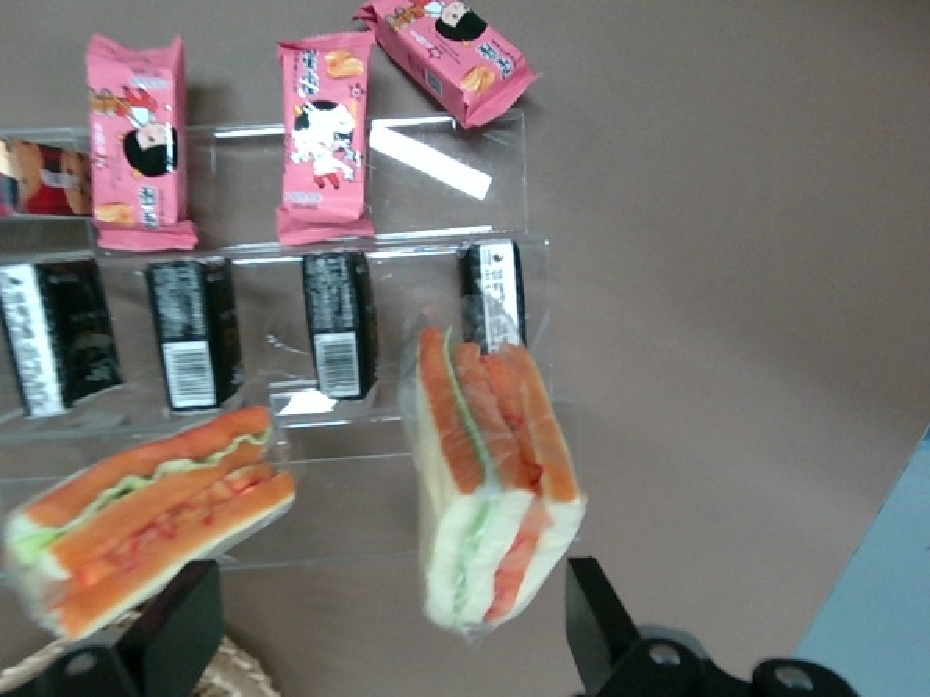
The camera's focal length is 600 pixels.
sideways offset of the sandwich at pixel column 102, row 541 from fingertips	left by 10 centimeters
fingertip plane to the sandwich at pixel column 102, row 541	4 centimeters
